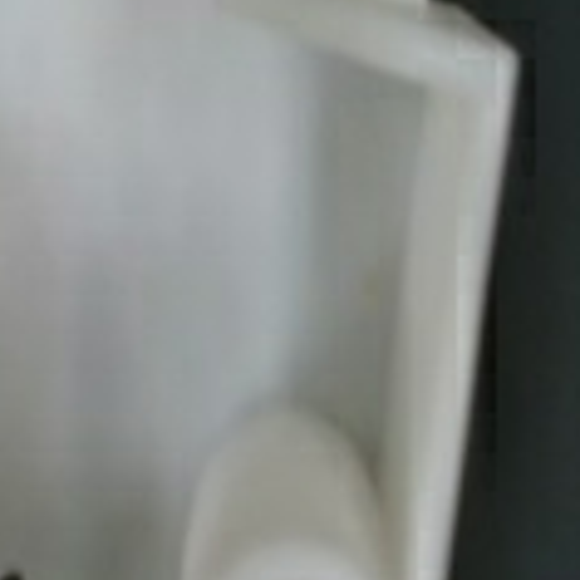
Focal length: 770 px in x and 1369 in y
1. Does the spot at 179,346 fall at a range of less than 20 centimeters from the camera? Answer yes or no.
Yes
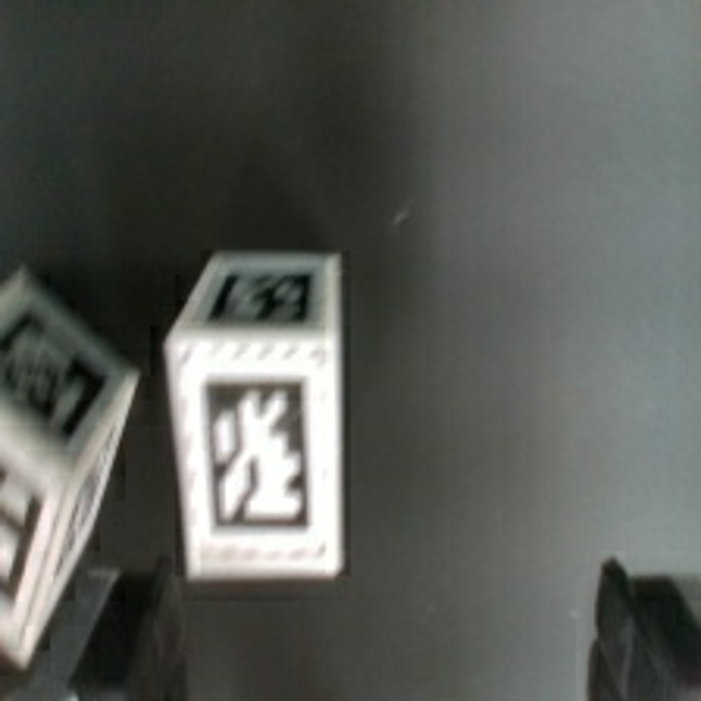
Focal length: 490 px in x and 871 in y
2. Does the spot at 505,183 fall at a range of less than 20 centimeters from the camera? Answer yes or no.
Yes
